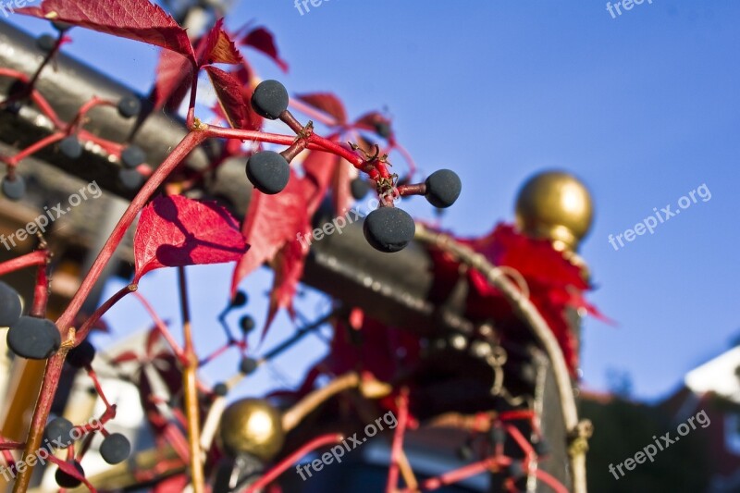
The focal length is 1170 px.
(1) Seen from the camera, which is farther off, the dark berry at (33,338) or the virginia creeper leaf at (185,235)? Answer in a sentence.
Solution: Comparing how far the dark berry at (33,338) and the virginia creeper leaf at (185,235) are from the camera, the farther is the virginia creeper leaf.
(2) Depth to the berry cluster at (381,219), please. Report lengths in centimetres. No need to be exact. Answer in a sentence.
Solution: The camera is separated from the berry cluster at (381,219) by 19 cm.
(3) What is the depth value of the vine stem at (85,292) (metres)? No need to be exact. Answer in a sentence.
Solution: Looking through the camera, the vine stem at (85,292) is about 0.20 m away.
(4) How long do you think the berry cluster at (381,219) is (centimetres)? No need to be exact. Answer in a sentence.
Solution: The length of the berry cluster at (381,219) is about 4 cm.
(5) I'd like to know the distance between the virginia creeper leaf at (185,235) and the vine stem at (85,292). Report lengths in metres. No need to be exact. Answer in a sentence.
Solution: The direct distance between the virginia creeper leaf at (185,235) and the vine stem at (85,292) works out to 0.03 m.
